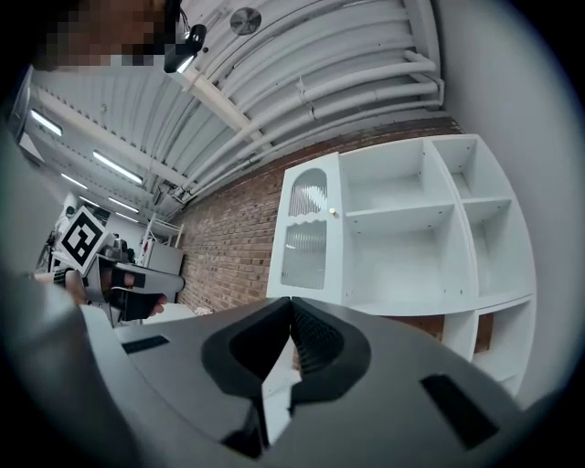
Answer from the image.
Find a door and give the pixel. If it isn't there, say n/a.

(309, 240)

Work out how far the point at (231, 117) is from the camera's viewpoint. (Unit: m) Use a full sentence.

The depth of the point at (231, 117) is 1.059 m.

